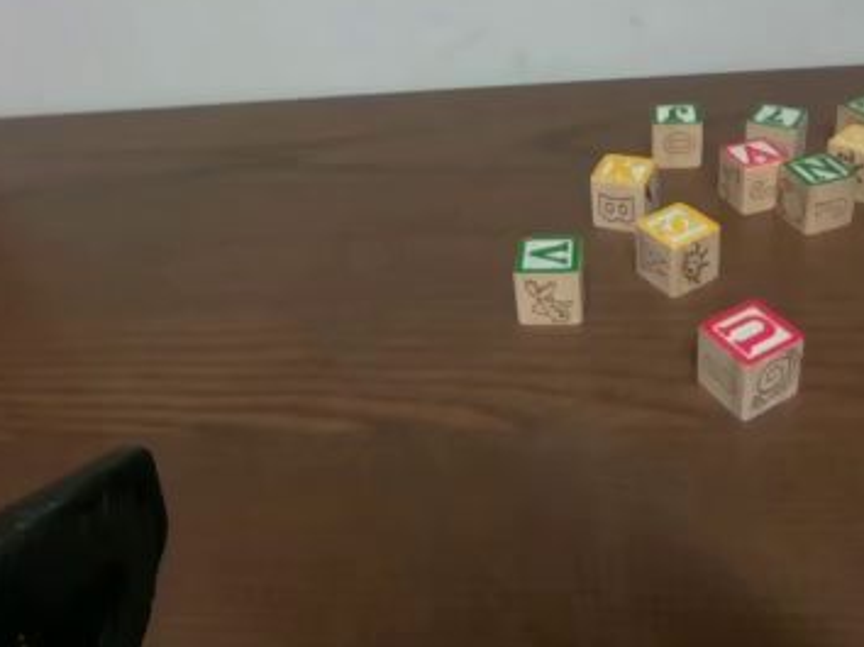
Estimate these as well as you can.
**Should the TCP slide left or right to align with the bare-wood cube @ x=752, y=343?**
right

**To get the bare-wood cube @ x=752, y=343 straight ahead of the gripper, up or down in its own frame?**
down

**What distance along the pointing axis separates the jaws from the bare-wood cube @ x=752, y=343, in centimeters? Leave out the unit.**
18.4

